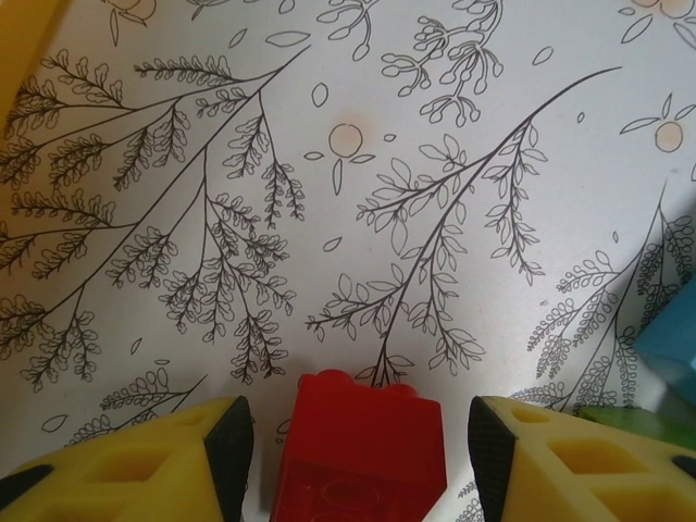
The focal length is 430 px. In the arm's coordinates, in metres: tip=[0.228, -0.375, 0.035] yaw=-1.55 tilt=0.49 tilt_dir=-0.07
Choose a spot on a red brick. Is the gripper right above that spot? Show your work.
Red brick: at (359, 468)
Spot straight below the gripper: (359, 416)
Offset right in the picture ≈ -0.001 m
Offset up in the picture ≈ -0.006 m
Picture right, in the arm's axes = (cos(yaw), sin(yaw)) = (cos(-1.55), sin(-1.55)) = (0.021, -1.000)
Picture up, in the arm's axes = (-sin(yaw), cos(yaw)) = (1.000, 0.021)
Move = offset right * picture right + offset up * picture up = -0.001 * (0.021, -1.000) + (-0.006) * (1.000, 0.021) = (-0.006, 0.001) m
New position = tip + move = (0.228, -0.375) + (-0.006, 0.001) = (0.222, -0.374) m
Distance to move = sqrt((-0.006)^2 + 0.001^2) = 0.006 m
Lined up (within 0.02 m)? 0.006 < 0.02, so yes
